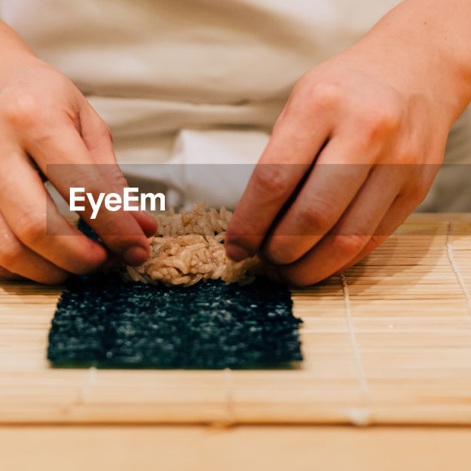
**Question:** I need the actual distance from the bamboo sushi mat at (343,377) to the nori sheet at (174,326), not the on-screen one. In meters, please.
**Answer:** 0.080

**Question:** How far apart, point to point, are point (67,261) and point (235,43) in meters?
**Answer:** 0.219

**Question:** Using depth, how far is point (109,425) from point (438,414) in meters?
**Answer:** 0.126

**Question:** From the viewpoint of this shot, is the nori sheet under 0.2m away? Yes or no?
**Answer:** No.

